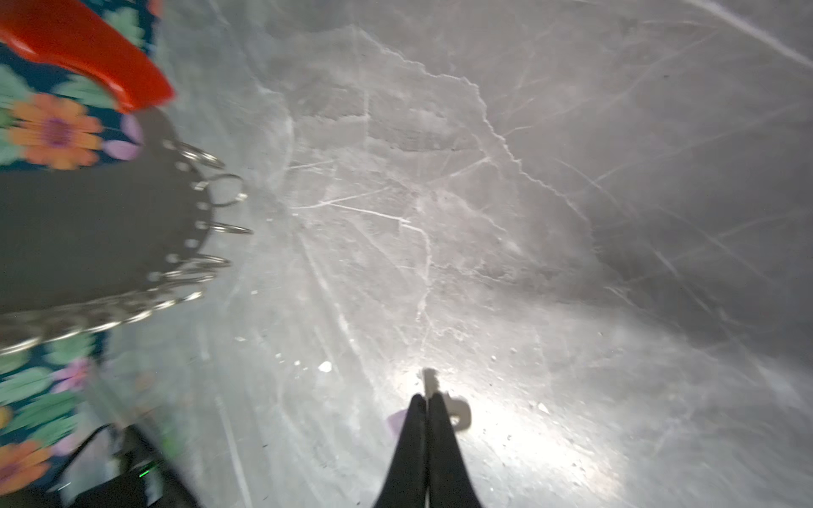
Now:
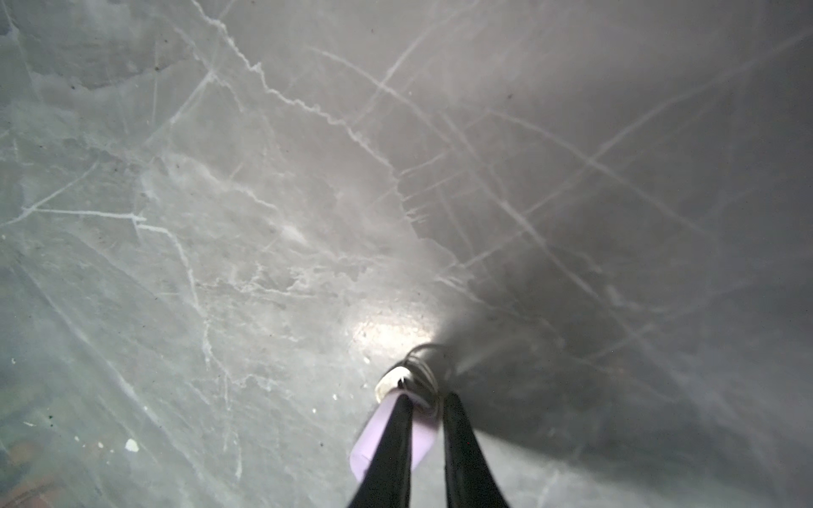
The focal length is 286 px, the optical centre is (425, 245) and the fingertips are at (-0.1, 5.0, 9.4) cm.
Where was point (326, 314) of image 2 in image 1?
[522, 296]
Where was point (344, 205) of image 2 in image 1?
[553, 237]
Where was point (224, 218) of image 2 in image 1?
[467, 230]
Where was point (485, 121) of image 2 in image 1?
[653, 210]
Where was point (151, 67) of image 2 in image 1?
[449, 148]
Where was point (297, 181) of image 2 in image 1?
[525, 219]
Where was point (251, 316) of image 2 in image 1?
[464, 290]
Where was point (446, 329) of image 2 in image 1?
[606, 318]
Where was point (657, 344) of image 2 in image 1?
[749, 347]
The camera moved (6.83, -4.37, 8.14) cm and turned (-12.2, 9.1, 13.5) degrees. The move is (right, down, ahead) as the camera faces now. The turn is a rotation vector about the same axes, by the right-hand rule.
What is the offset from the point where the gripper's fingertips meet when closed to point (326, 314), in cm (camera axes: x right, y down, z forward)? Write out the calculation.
In image 1: (522, 296)
Lens distortion: small
Without the rotation = (522, 296) rotated by (12.2, -9.1, -13.5) degrees = (475, 217)
Shift in x = 475 − 326 = 149 px
Pixels from centre = 475 − 425 = 50 px
Depth = (focal length × move right − pixels from centre × move ahead) ÷ shift = (286 × 6.83 − 50 × 8.14) ÷ 149 = (1953.38 − 407) ÷ 149 = 1546.38 ÷ 149 = 10.4 cm
Right of the camera = (x − centre x) × depth ÷ focal length = (326 − 425) × 10.4 ÷ 286 = -3.6 cm
Down from the camera = (y − centre y) × depth ÷ focal length = (314 − 245) × 10.4 ÷ 286 = 2.5 cm
From the fingertips = (right, down, depth) − fingertips = (-3.6, 2.5, 10.4) − (-0.1, 5.0, 9.4) = (-3.5, -2.5, 1.0) cm
Would the fingertips close on that exact spot? no
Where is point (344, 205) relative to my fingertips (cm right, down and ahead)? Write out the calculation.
In image 1: (553, 237)
Lens distortion: small
Without the rotation = (553, 237) rotated by (12.2, -9.1, -13.5) degrees = (493, 153)
Shift in x = 493 − 344 = 149 px
Pixels from centre = 493 − 425 = 68 px
Depth = (focal length × move right − pixels from centre × move ahead) ÷ shift = (286 × 6.83 − 68 × 8.14) ÷ 149 = (1953.38 − 553.52) ÷ 149 = 1399.86 ÷ 149 = 9.4 cm
Right of the camera = (x − centre x) × depth ÷ focal length = (344 − 425) × 9.4 ÷ 286 = -2.7 cm
Down from the camera = (y − centre y) × depth ÷ focal length = (205 − 245) × 9.4 ÷ 286 = -1.3 cm
From the fingertips = (right, down, depth) − fingertips = (-2.7, -1.3, 9.4) − (-0.1, 5.0, 9.4) = (-2.6, -6.3, 0.0) cm
Would the fingertips close on that exact spot? no
